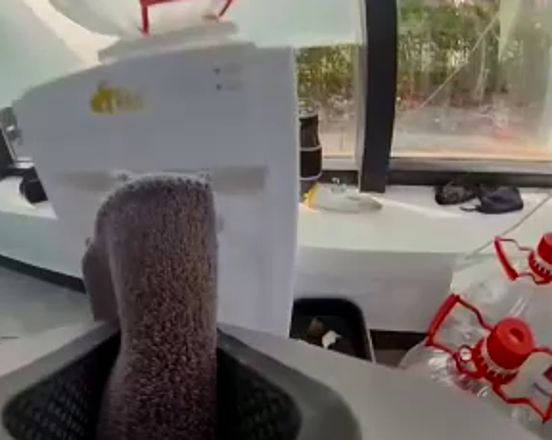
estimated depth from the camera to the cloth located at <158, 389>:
7.0 cm.
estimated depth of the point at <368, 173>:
87.4 cm.
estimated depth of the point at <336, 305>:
81.1 cm.
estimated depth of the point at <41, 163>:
25.5 cm.
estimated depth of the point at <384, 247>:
73.2 cm.
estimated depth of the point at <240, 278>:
34.6 cm.
